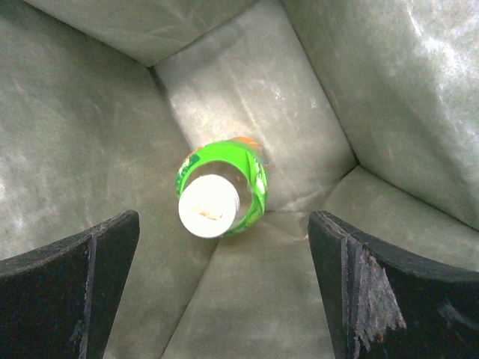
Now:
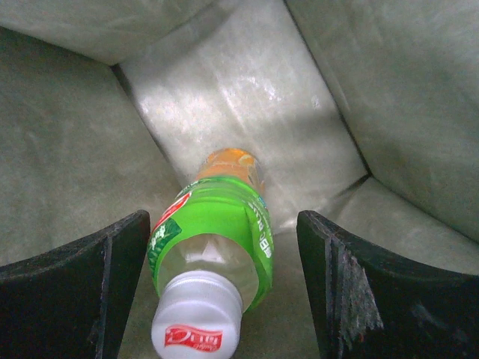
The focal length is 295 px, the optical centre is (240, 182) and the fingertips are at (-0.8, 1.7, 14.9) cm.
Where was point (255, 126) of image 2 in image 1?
[263, 120]
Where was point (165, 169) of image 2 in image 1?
[186, 150]
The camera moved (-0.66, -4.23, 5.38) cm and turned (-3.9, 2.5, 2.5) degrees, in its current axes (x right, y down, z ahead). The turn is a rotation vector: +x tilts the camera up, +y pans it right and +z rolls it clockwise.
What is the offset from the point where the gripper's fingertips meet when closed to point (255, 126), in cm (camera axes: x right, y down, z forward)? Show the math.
Match in image 1: (263, 120)
Lens distortion: small
With the camera's turn undone = (263, 120) rotated by (3.9, -2.5, -2.5) degrees = (247, 98)
Parallax in y = 98 − 126 = -28 px
Pixels from centre = 98 − 182 = -84 px
Depth = (focal length × move down − pixels from centre × move ahead) ÷ parallax = (295 × (-4.23) − (-84) × 5.38) ÷ (-28) = (-1247.85 − (-451.92)) ÷ (-28) = -795.93 ÷ (-28) = 28.4 cm
Right of the camera = (x − centre x) × depth ÷ focal length = (255 − 240) × 28.4 ÷ 295 = 1.4 cm
Down from the camera = (y − centre y) × depth ÷ focal length = (126 − 182) × 28.4 ÷ 295 = -5.4 cm
From the fingertips = (right, down, depth) − fingertips = (1.4, -5.4, 28.4) − (-0.8, 1.7, 14.9) = (2.2, -7.1, 13.5) cm
If I closed now, would that point be between the fingertips? no
